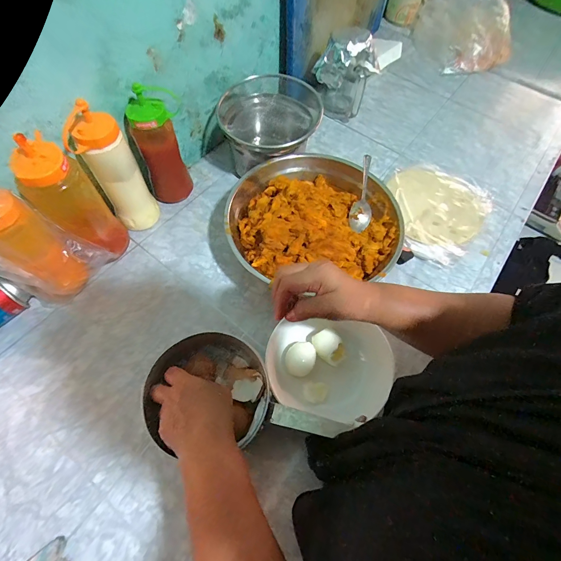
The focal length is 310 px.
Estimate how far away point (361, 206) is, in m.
0.54
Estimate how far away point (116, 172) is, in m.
0.48
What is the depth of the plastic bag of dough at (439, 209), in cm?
62.5
